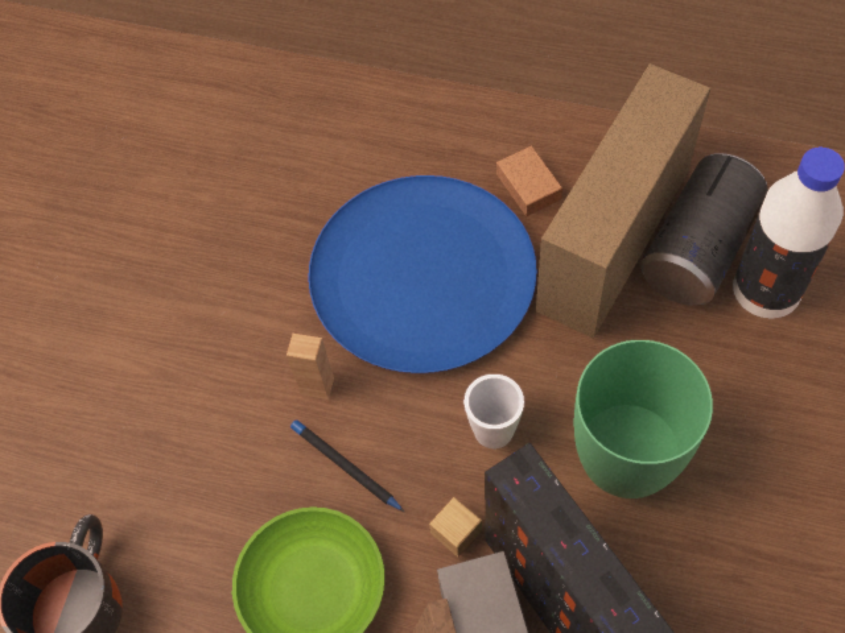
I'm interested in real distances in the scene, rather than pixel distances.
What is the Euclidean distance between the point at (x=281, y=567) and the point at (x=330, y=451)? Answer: 9.8cm.
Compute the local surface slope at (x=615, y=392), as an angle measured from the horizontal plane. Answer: 81 deg.
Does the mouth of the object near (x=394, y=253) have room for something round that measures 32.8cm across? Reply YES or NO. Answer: NO.
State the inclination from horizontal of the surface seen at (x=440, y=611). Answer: 12 deg.
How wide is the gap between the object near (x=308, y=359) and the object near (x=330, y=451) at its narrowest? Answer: 2.4cm.
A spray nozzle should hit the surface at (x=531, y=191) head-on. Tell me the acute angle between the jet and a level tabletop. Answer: 90 deg.
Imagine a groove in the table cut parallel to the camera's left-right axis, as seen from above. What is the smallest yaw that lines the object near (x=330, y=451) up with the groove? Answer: 40 deg.
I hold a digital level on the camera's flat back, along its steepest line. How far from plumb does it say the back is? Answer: 62 deg.
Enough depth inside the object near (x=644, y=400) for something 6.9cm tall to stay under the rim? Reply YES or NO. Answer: YES.
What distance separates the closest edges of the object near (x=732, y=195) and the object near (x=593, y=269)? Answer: 0.8cm.
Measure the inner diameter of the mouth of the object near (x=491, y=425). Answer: 3.9cm.
